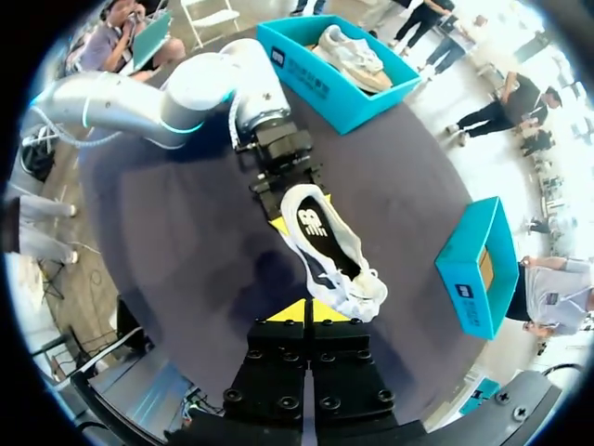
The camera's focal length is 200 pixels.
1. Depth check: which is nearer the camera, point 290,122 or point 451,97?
Point 290,122.
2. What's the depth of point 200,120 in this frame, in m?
0.249 metres.
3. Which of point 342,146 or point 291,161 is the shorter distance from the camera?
Point 291,161.
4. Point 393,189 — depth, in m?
0.440 metres.
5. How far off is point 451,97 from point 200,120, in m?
3.613 metres.
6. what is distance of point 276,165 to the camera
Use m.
0.293 metres.
